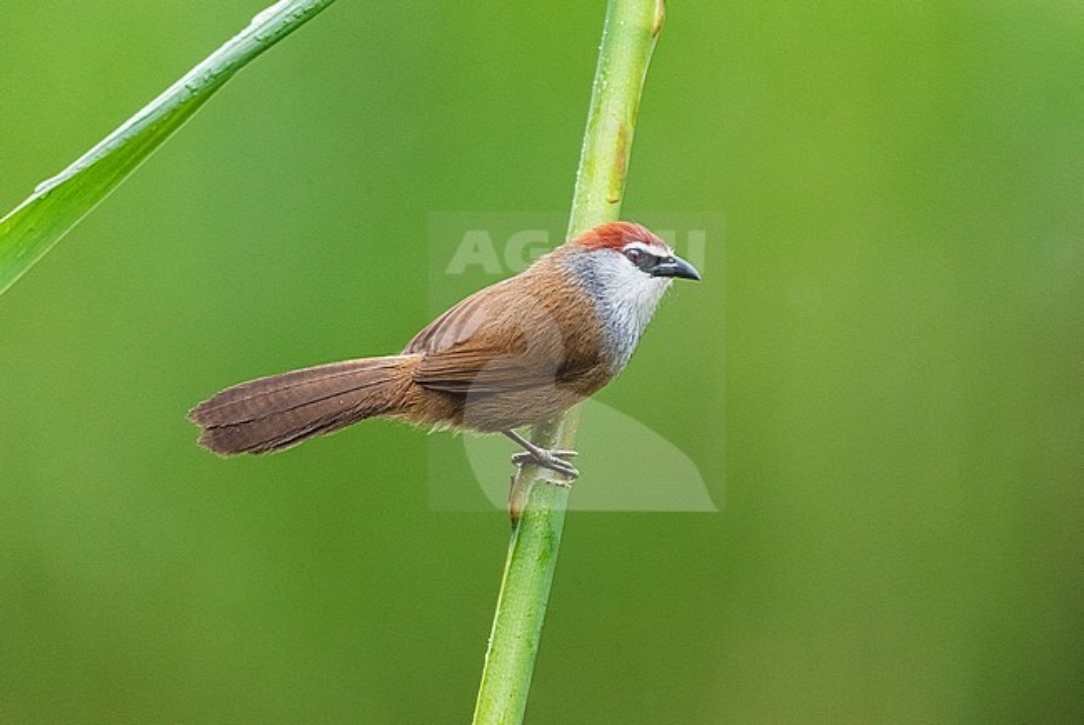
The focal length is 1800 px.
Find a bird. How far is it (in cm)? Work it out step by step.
Pixel: (474, 357)
Edges: (209, 447), (699, 277)
Apparent size = √((699 − 209)² + (447 − 277)²) = 519 px
Real size ≈ 16.0 cm
Distance = focal length × real size / apparent size = 1800 × 16.0 / 519 = 55.5 cm
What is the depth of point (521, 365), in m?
0.575
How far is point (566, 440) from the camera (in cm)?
54.0
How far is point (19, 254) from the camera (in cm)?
45.7
